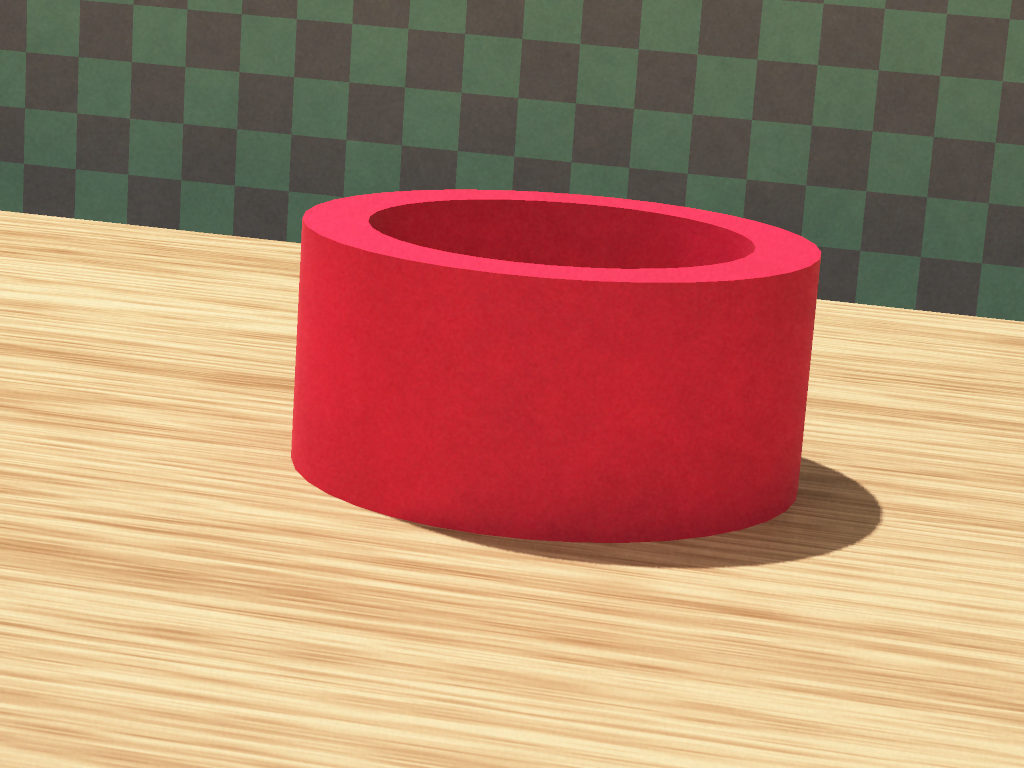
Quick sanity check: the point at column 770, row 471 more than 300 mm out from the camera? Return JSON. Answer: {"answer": true}
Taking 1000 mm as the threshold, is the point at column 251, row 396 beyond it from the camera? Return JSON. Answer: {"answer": false}
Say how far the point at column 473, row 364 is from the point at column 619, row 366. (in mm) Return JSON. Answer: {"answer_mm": 26}
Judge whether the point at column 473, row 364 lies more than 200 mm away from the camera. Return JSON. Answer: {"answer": true}
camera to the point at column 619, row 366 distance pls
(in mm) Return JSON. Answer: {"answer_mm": 424}
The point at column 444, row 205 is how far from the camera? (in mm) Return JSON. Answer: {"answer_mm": 497}
